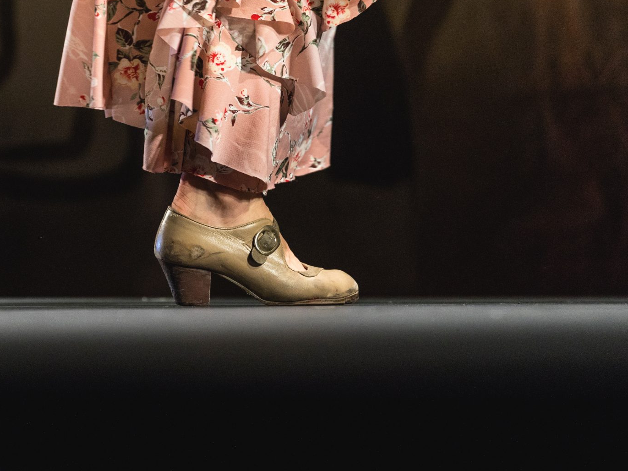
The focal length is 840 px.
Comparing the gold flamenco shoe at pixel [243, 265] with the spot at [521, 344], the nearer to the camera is the spot at [521, 344].
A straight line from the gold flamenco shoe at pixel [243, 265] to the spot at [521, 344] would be 0.37m long.
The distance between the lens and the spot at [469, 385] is 0.65m.
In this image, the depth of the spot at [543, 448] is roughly 0.64m.
